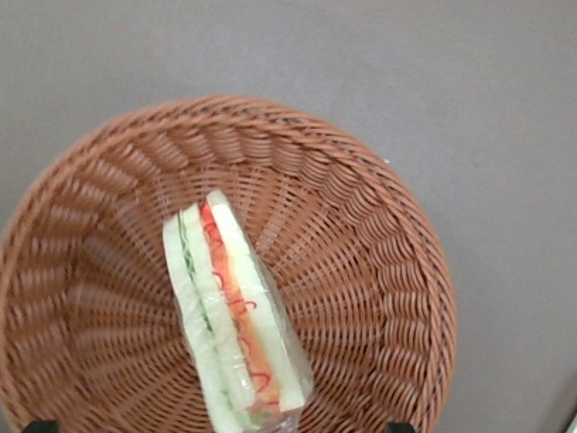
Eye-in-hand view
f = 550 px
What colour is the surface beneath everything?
The surface is grey.
Check whether the distance from the camera to the basket at (67, 276) is below 20 inches.
Yes.
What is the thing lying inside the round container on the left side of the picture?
A wrapped sandwich
Depth reading at the surface at (576, 413)?
15.8 inches.
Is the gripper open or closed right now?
It looks open
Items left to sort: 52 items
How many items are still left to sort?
52 items
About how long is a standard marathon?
About 42 kilometres
Along the viewing direction, how far away is the sandwich at (236, 324)?
11.2 inches.
